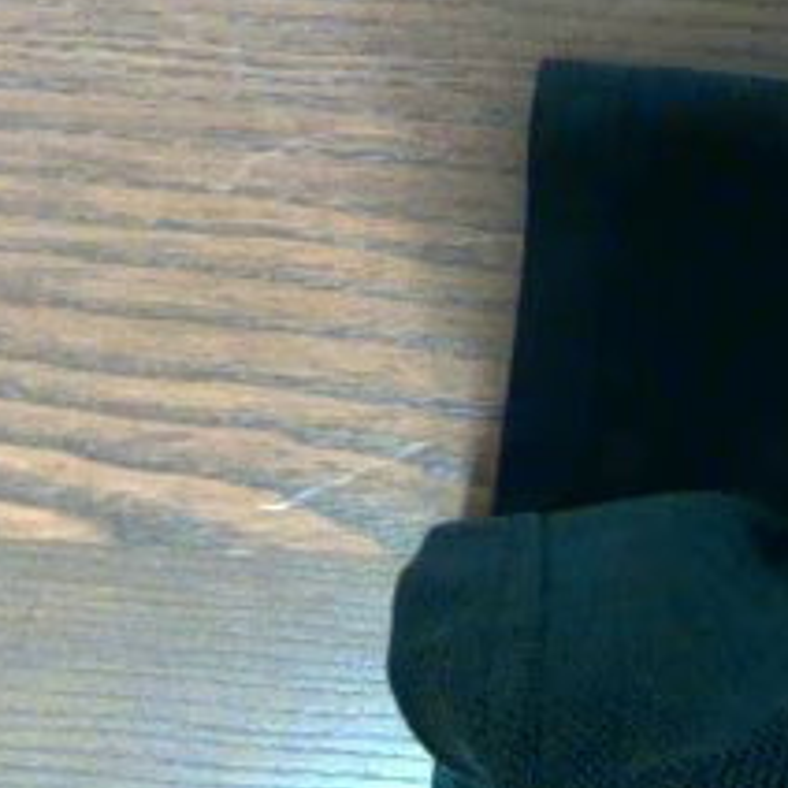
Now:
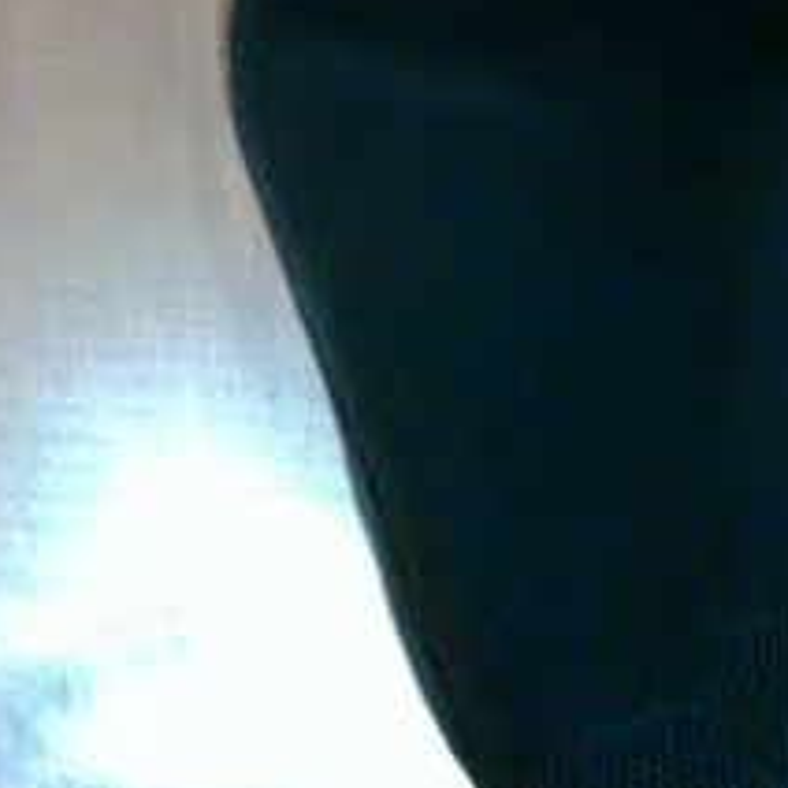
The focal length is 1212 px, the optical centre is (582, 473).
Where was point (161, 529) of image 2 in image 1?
out of view
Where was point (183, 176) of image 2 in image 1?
out of view
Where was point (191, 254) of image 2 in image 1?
out of view
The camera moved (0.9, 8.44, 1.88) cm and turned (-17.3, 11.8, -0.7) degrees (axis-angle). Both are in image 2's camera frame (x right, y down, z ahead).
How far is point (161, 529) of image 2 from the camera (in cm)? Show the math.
Match in image 1: out of view, so can't triangulate
Estimated depth ≈ 26.7 cm
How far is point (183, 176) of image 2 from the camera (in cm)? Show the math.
Match in image 1: out of view, so can't triangulate
Estimated depth ≈ 24.9 cm
